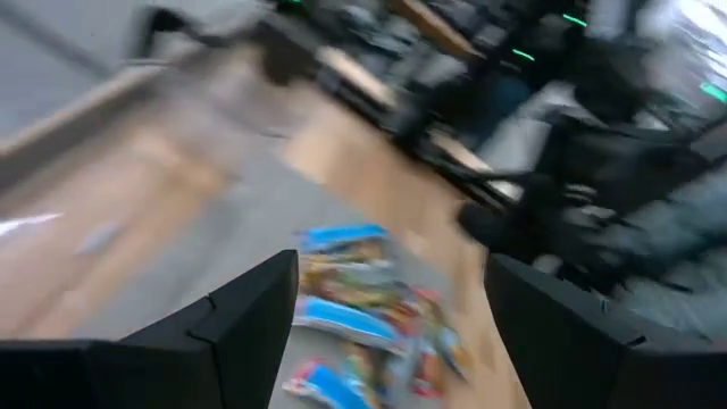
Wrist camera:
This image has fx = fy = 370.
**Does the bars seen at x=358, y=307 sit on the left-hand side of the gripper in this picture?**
yes

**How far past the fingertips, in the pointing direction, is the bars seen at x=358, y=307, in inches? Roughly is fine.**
10 in

